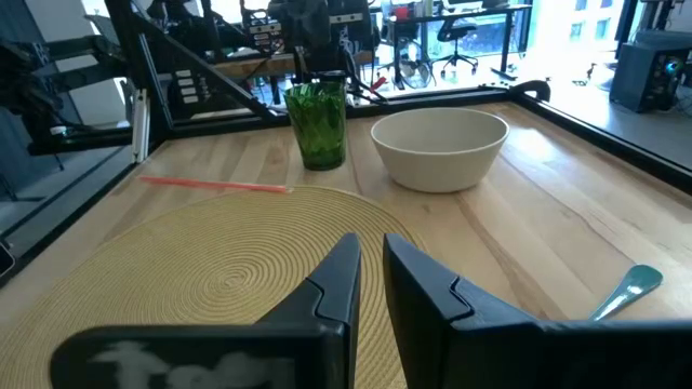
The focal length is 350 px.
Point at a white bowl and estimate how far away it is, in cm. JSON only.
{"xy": [438, 144], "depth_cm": 51.3}
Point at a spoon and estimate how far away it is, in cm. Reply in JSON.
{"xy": [642, 279], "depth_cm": 28.0}
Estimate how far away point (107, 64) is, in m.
0.677
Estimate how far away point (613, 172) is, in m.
0.431
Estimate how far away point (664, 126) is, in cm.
253.0
